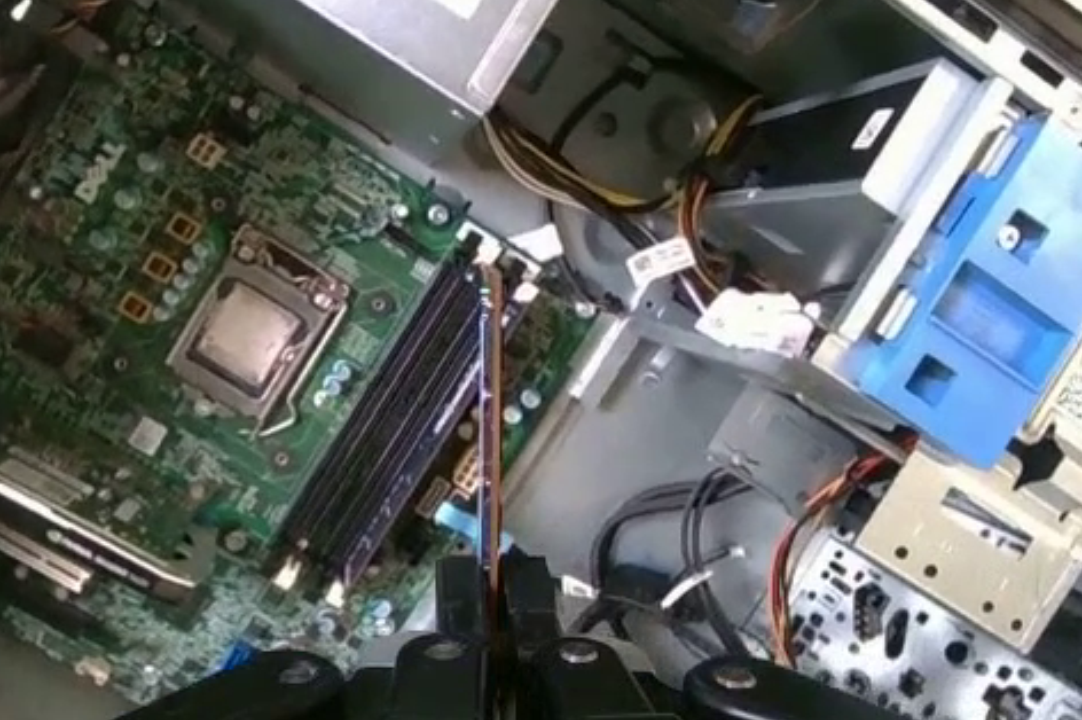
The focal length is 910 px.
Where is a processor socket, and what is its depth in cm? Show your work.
Pixel: (251, 342)
Edges: (222, 403), (304, 257)
Apparent size = √((304 − 222)² + (403 − 257)²) = 167 px
Real size ≈ 6.7 cm
Depth = focal length × real size ÷ apparent size = 910 × 6.7 ÷ 167 = 36.5 cm
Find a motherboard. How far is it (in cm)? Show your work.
Pixel: (195, 349)
Edges: (5, 622), (324, 118)
Apparent size = √((324 − 5)² + (622 − 118)²) = 596 px
Real size ≈ 24.3 cm
Depth = focal length × real size ÷ apparent size = 910 × 24.3 ÷ 596 = 37.1 cm
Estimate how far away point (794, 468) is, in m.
0.344
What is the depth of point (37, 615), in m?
0.363
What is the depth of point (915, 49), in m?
0.238
